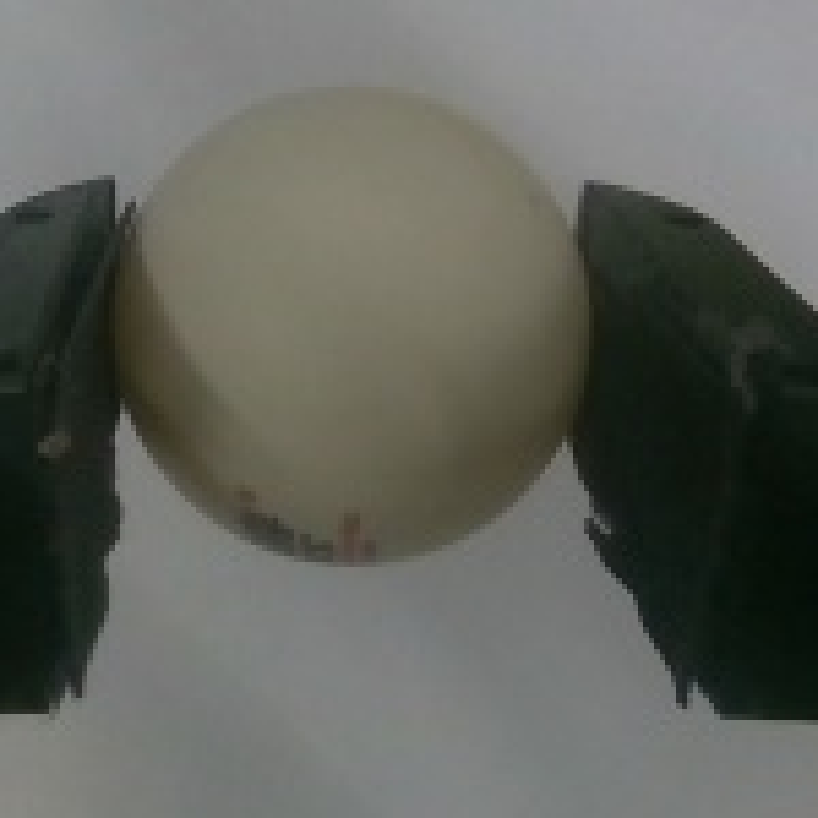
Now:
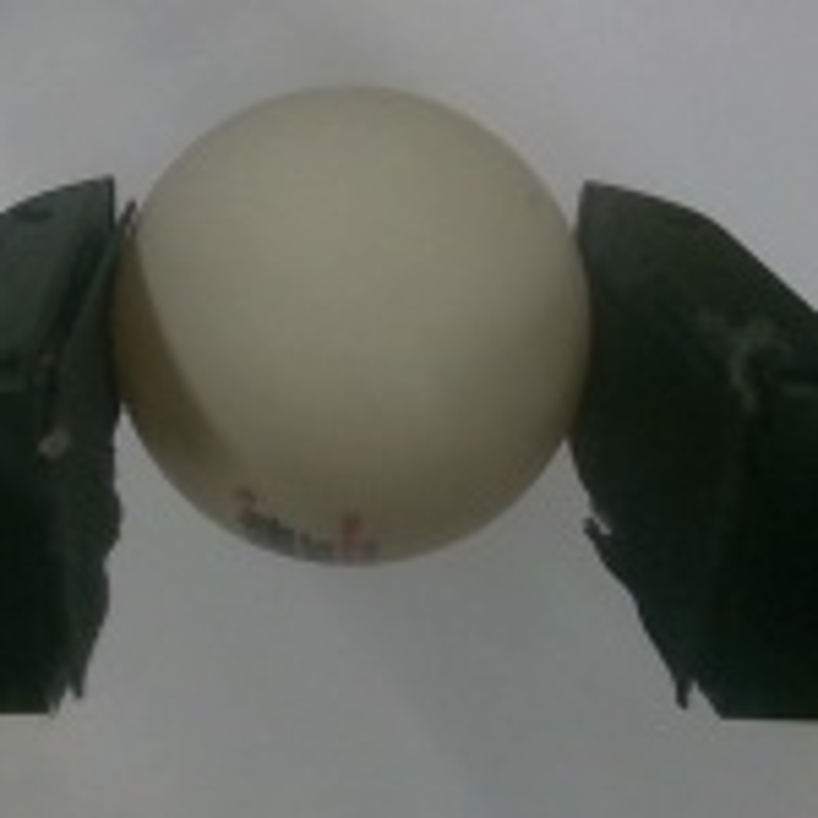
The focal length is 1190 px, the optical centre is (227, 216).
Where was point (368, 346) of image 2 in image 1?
moved
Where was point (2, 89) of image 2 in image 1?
out of view
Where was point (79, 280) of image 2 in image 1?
on the gripper
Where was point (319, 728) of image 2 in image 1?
out of view
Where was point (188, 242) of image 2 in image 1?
moved
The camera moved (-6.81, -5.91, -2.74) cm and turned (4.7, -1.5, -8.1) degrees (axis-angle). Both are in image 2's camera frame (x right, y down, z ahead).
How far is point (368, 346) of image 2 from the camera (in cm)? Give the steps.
Match in image 1: it moved, so can't triangulate
Depth ≈ 8.6 cm
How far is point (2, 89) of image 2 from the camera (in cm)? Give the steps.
Match in image 1: out of view, so can't triangulate
Depth ≈ 28.1 cm
